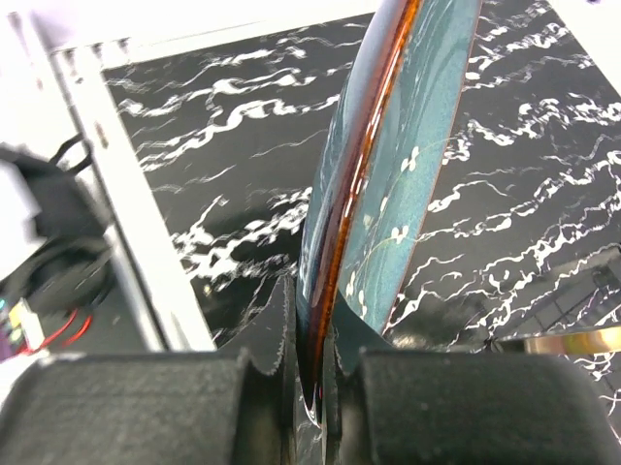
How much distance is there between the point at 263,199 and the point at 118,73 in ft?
0.703

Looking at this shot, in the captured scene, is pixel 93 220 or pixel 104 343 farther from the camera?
pixel 104 343

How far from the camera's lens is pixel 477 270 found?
43.2cm

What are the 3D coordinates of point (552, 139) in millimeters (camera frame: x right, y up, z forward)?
(335, 136, 529)

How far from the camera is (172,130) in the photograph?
1.333ft

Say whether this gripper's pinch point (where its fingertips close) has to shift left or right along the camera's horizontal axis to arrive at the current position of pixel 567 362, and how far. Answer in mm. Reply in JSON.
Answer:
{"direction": "right", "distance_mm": 25}

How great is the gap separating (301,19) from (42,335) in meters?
0.464

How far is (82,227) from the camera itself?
0.229m

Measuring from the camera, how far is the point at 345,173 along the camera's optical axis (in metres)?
0.090

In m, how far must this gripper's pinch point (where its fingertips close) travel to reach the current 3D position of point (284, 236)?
0.248

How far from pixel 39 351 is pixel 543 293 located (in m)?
0.515

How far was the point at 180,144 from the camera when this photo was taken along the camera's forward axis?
1.322 feet

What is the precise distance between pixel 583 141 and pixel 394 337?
1.377 ft

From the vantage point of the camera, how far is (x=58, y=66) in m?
0.417

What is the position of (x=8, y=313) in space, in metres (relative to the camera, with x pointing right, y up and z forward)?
(-0.262, -0.066, 0.322)

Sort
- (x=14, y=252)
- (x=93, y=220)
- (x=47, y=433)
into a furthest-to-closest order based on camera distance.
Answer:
(x=93, y=220) > (x=14, y=252) > (x=47, y=433)

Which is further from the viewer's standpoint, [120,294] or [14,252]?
[120,294]

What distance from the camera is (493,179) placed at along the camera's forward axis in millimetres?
481

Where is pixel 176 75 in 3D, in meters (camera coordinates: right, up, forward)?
(-0.157, 0.184, 0.429)

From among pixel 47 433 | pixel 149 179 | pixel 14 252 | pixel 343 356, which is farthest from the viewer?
pixel 149 179

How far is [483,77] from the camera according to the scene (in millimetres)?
540

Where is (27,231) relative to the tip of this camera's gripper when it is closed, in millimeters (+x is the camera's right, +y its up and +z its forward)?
(-148, 22, 47)

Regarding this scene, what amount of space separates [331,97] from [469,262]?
25.7 centimetres

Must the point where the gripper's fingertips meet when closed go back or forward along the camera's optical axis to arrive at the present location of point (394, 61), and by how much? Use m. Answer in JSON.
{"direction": "back", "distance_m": 0.065}

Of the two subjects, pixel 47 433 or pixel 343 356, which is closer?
pixel 47 433

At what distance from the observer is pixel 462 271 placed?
427 millimetres

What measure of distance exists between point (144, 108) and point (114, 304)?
0.212 metres
